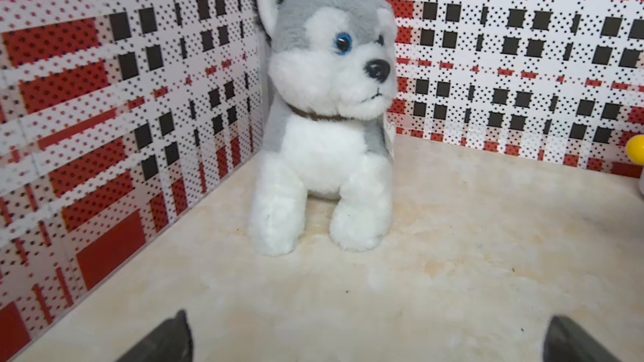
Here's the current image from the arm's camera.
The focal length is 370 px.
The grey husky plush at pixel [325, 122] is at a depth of 29.5 centimetres.
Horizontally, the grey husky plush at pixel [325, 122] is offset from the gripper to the left.
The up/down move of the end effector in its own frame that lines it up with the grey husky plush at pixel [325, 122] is 4.1 centimetres down.
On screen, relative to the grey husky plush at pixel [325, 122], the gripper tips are lower.
